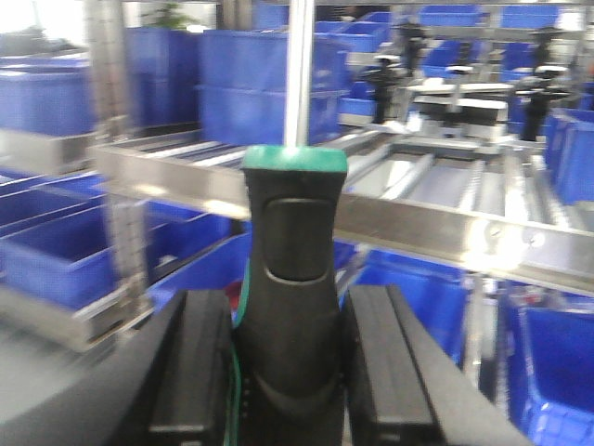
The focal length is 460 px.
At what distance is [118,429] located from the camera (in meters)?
0.065

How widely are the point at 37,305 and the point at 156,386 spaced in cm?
150.6

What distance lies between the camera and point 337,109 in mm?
1460

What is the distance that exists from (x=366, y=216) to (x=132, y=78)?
0.721 meters

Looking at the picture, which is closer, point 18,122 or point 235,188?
point 235,188

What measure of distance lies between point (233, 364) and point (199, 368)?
0.052ft

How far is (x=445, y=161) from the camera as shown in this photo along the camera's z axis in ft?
4.576

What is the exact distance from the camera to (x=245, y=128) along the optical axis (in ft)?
4.240

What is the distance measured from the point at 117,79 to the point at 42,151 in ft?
0.835

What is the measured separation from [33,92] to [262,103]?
22.25 inches

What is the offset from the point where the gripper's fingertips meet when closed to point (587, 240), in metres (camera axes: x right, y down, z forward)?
(0.441, 0.024, 0.555)

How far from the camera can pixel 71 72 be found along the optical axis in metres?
1.200

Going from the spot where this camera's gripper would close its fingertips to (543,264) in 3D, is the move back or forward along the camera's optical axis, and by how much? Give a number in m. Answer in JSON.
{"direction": "forward", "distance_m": 0.591}

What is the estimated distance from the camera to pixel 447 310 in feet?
4.069

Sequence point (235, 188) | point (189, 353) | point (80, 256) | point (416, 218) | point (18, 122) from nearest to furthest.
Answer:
point (189, 353) → point (416, 218) → point (235, 188) → point (18, 122) → point (80, 256)

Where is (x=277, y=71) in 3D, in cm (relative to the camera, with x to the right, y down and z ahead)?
(-2.4, -34.5, 119.4)

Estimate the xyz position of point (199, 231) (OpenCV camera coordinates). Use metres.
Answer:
(-0.328, 0.106, 1.702)

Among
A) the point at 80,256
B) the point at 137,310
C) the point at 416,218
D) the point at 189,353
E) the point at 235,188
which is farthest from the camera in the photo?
the point at 80,256

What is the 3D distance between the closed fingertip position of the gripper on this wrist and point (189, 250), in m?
1.629

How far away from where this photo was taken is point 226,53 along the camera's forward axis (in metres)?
1.242

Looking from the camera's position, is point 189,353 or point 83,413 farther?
point 189,353

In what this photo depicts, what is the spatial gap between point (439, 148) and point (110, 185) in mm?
995

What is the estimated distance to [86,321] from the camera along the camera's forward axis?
51.14 inches

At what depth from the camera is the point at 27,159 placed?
1.153 m

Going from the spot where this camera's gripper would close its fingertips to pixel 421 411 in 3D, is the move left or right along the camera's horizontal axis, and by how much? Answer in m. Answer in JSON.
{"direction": "right", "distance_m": 0.021}

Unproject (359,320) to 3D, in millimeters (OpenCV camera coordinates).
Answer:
(19, 31, 122)
